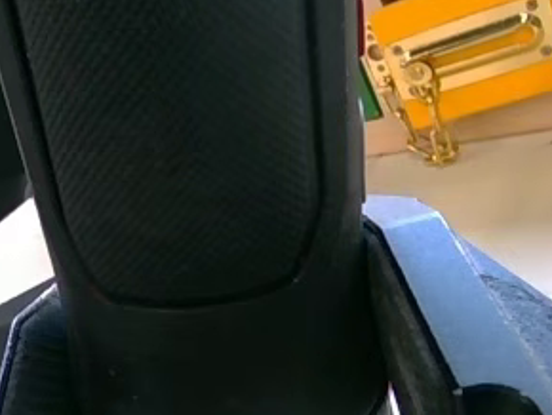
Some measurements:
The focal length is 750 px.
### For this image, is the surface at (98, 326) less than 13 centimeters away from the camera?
Yes.

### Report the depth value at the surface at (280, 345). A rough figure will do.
7 centimeters.

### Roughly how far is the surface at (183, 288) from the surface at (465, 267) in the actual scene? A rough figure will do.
3 centimeters.

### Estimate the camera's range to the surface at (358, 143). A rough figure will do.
7 centimeters.

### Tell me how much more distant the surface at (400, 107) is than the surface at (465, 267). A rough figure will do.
38 centimeters.

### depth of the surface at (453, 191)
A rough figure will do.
42 centimeters.

